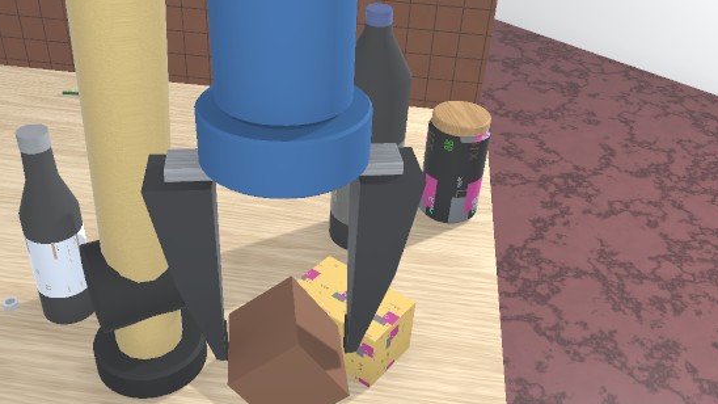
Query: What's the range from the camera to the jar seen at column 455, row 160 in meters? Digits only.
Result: 0.940
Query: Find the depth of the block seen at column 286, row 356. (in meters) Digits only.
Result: 0.330
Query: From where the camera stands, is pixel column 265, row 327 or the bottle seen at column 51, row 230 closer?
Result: pixel column 265, row 327
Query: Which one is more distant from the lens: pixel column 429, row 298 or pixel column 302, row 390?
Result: pixel column 429, row 298
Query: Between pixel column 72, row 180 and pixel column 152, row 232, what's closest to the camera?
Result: pixel column 152, row 232
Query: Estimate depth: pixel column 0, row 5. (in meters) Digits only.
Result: 1.504
